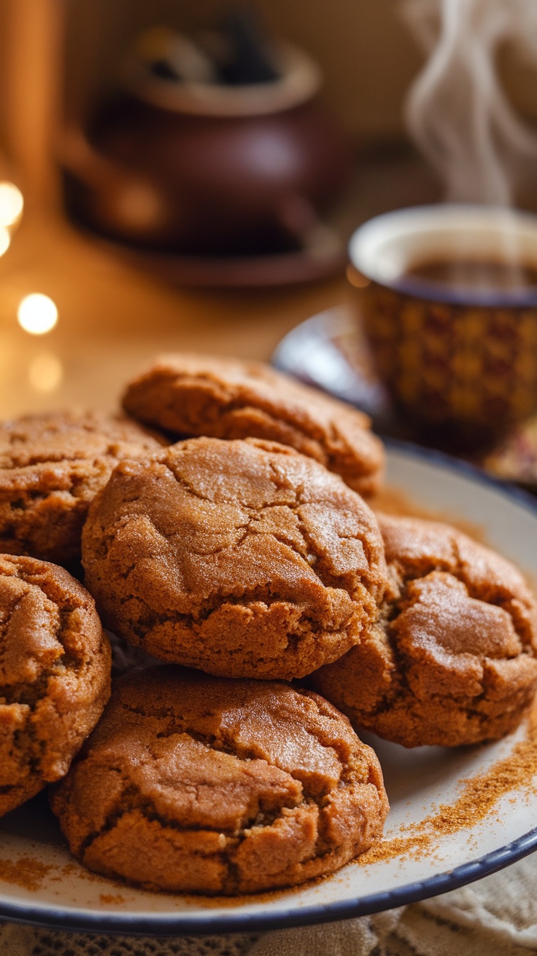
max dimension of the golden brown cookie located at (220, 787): 7.8 cm
